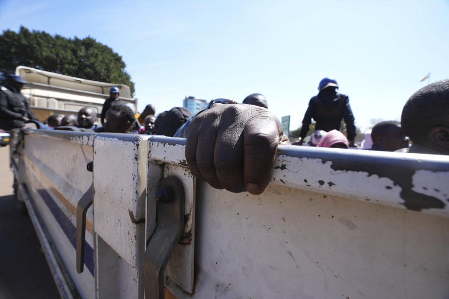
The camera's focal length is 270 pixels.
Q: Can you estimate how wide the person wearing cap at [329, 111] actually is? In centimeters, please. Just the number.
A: 58
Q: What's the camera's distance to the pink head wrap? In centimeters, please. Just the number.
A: 232
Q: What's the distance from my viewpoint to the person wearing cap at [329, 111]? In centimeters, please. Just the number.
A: 350
